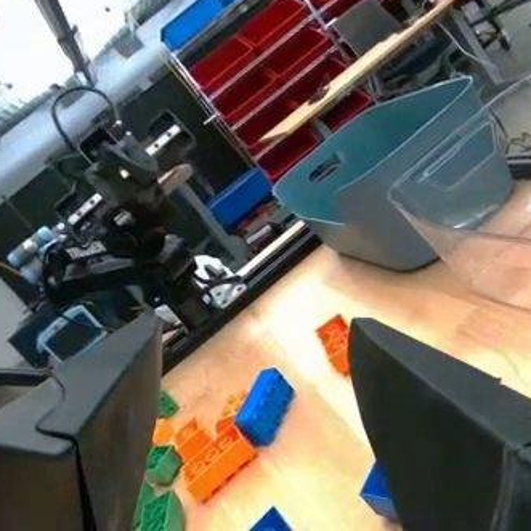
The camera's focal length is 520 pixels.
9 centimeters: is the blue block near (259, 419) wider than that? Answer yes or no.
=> no
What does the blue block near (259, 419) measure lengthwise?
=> about 6.4 centimeters
